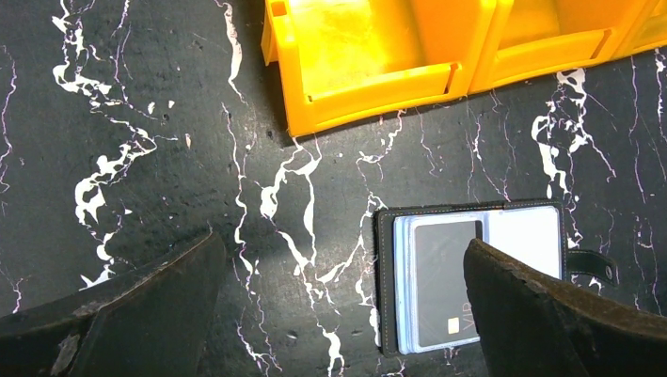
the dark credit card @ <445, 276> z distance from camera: 0.282m
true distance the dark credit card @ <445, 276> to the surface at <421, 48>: 0.160m
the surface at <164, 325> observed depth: 0.102m
